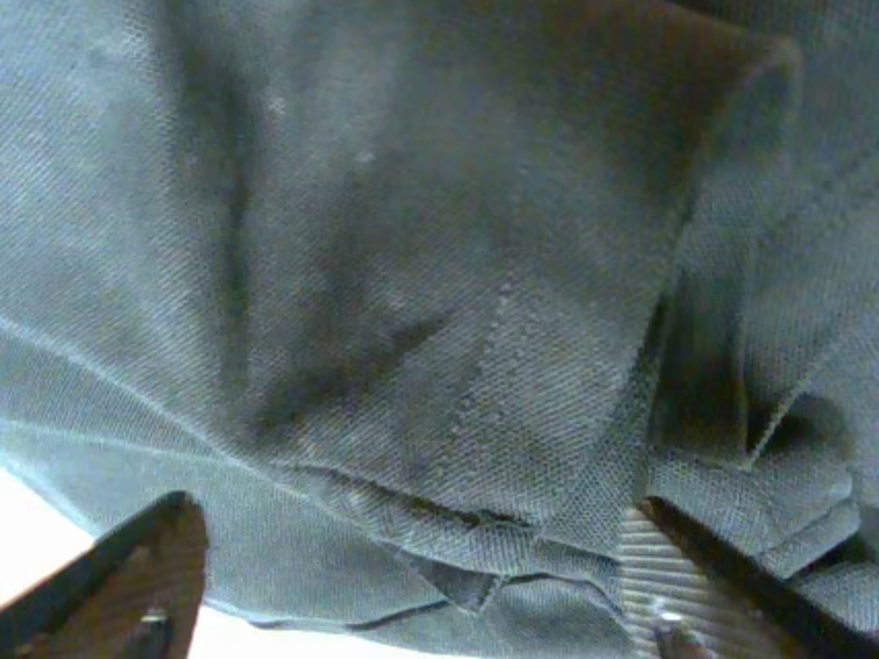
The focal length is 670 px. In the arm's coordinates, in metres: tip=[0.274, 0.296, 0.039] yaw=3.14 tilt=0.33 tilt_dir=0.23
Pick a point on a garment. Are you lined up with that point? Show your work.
Garment: pixel (425, 233)
Going straight down, the gripper lands at: (432, 478)
Error right in the picture ≈ -0.006 m
Error up in the picture ≈ 0.034 m
Picture right, in the arm's axes = (cos(yaw), sin(yaw)) = (cos(3.14), sin(3.14)) = (-1.000, 0.002)
Picture up, in the arm's axes = (-sin(yaw), cos(yaw)) = (-0.002, -1.000)
Move = error right · picture right + error up · picture up = -0.006 · (-1.000, 0.002) + 0.034 · (-0.002, -1.000) = (0.006, -0.034) m
Goal = tip + move = (0.274, 0.296) + (0.006, -0.034) = (0.280, 0.262) m
Length of the move = √(0.006² + (-0.034)²) = 0.035 m
Lined up (within 0.02 m)? 0.035 ≥ 0.02, so no
